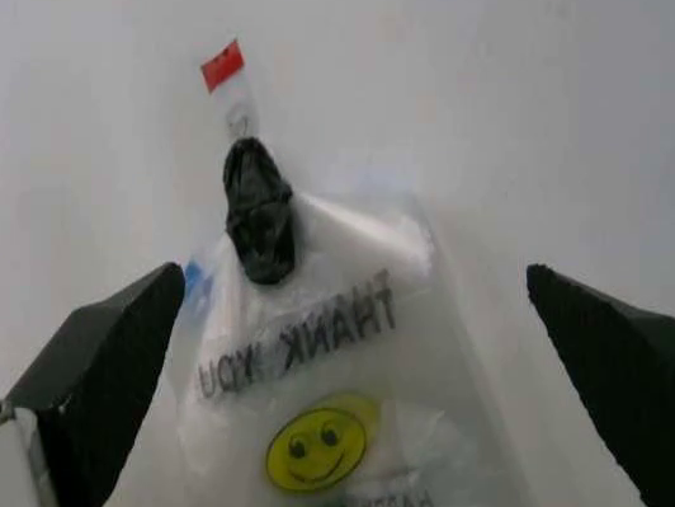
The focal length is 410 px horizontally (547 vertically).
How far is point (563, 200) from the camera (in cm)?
38.6
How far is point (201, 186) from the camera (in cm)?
48.5
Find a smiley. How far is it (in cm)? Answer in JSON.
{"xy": [319, 449], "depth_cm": 42.4}
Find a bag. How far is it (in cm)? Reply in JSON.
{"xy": [335, 425], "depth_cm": 42.0}
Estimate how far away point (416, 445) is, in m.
0.395
